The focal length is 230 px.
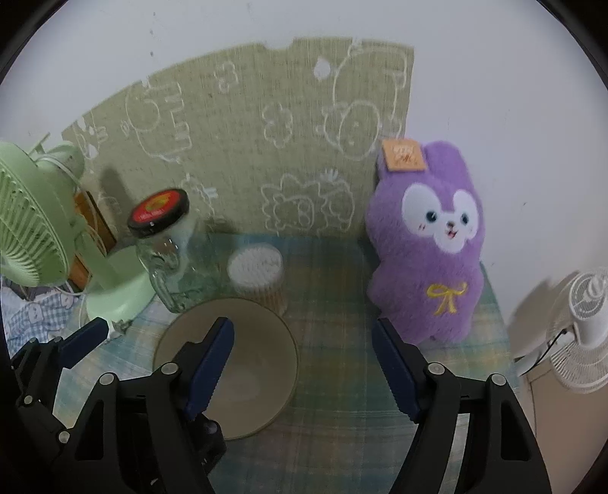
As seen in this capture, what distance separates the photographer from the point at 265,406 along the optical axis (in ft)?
0.479

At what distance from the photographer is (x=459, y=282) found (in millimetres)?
185

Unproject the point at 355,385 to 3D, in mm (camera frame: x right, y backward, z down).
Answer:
(53, -206, 125)

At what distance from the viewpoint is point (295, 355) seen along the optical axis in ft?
0.543

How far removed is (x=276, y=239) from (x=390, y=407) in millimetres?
273

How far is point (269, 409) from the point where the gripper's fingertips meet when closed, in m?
0.073

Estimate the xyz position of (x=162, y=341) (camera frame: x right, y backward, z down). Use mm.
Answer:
(-124, -173, 72)

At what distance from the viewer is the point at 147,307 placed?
0.281 m

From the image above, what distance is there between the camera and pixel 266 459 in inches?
6.12

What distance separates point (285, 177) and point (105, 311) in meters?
0.329

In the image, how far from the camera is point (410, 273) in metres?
0.198

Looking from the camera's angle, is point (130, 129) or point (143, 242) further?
point (130, 129)

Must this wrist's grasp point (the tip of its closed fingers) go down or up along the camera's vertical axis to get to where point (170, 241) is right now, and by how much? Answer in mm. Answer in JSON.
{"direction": "up", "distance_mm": 55}

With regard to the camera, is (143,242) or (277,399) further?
(143,242)

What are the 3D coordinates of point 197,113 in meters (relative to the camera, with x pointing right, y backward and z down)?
(-0.129, -0.225, -0.181)

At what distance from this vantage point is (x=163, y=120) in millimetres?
229

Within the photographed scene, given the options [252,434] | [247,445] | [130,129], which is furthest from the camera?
[130,129]

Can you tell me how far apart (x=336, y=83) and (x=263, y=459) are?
0.377 metres

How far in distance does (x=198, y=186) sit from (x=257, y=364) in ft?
0.834

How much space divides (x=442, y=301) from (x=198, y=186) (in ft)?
1.109

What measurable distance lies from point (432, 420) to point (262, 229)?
0.329 metres

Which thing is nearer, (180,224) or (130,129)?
(180,224)

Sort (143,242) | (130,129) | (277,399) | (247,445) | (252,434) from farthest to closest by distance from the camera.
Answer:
(130,129) → (143,242) → (247,445) → (277,399) → (252,434)

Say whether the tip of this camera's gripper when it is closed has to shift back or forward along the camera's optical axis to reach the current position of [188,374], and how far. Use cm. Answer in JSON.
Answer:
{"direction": "back", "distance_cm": 6.0}

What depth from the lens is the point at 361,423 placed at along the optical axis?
0.582ft

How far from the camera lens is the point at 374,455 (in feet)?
0.498

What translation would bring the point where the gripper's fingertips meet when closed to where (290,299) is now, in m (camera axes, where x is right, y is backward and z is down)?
(-0.015, -0.156, 0.011)
